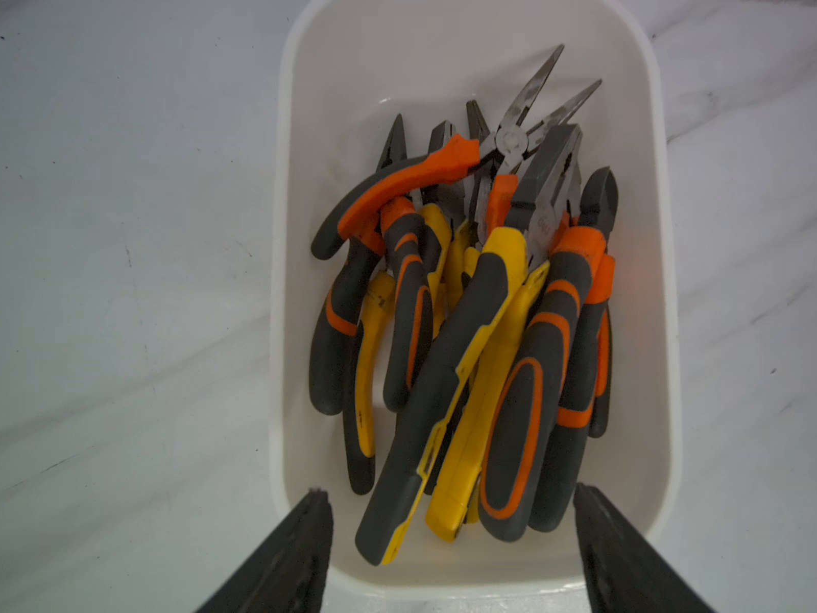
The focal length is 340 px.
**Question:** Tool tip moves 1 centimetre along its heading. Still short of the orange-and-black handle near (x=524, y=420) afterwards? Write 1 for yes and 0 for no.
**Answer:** 1

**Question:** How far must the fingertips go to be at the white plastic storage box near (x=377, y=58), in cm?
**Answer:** 19.8

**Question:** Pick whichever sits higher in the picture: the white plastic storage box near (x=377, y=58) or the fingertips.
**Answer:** the white plastic storage box near (x=377, y=58)

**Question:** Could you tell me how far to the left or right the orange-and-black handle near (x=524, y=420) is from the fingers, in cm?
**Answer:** 2.9 right

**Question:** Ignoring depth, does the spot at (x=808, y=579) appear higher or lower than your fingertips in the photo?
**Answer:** lower

